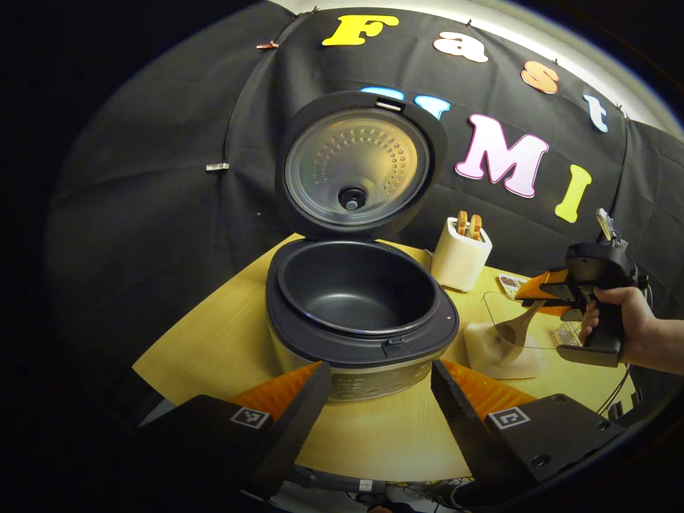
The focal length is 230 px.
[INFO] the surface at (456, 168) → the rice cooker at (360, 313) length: 26.1 inches.
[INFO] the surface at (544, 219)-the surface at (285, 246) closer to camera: The surface at (285, 246).
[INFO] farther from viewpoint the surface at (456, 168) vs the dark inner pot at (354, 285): The surface at (456, 168).
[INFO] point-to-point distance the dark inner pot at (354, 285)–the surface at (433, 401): 9.8 inches.
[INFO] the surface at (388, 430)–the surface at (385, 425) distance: 0.4 inches.
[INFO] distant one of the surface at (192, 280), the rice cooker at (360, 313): The surface at (192, 280).
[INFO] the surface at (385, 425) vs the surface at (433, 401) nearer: The surface at (385, 425).
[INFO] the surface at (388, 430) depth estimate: 8.0 inches.
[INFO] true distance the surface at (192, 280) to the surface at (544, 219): 57.3 inches.
